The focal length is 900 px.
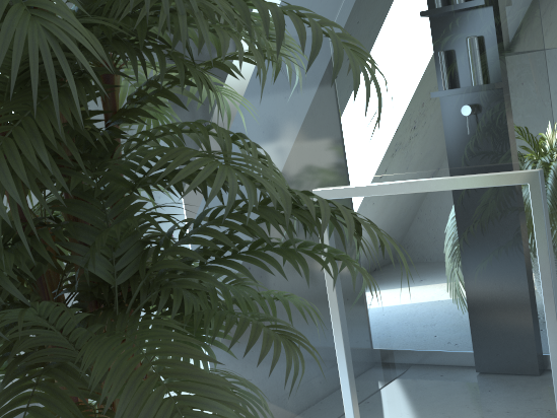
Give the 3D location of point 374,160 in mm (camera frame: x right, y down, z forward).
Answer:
(262, -131, 2435)

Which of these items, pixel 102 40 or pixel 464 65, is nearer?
pixel 102 40

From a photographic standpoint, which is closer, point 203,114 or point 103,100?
point 103,100

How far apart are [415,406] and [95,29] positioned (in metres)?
1.61

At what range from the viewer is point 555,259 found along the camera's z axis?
7.17 feet

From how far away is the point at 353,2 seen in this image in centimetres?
239

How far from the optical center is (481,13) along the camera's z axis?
7.18 ft

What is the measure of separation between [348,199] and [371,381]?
20.7 inches

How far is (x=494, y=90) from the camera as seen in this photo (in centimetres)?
220

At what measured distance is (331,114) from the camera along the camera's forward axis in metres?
2.49

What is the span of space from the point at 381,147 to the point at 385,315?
0.47m

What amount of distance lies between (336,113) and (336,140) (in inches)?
3.0

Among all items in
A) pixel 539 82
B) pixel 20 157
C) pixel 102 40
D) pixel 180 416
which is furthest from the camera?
pixel 539 82

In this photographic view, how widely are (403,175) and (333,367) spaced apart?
24.8 inches

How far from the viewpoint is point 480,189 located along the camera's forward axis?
227cm

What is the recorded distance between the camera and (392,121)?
2.38 meters

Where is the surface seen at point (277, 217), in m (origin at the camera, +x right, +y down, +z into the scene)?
(0.00, 0.01, 1.30)

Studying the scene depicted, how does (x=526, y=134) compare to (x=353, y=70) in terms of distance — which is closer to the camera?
(x=353, y=70)

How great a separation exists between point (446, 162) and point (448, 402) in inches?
25.7

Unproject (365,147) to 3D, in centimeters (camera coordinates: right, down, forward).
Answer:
(24, -17, 245)

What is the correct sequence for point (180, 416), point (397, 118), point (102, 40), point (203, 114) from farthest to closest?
point (203, 114) > point (397, 118) > point (102, 40) > point (180, 416)

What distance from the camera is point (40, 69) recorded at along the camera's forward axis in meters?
1.27

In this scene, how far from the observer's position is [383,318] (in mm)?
2506
